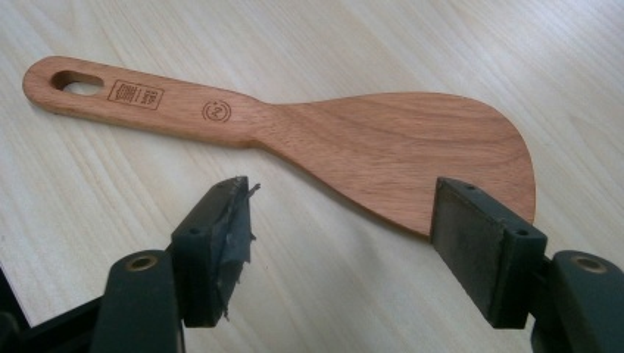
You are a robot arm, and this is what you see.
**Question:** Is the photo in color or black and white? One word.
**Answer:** Color

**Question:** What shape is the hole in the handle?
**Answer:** The hole is an elongated oval.

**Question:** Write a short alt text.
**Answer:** A wooden utensil lies on a pale wood-grain surface in front of two dark gripper fingers.

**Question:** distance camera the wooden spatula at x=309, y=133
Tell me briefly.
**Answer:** 14.0 centimetres, roughly.

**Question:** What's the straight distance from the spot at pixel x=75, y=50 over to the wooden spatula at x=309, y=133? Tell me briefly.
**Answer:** Looks like 11.4 centimetres.

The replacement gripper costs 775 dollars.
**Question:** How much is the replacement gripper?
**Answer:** The replacement gripper costs 775 dollars.

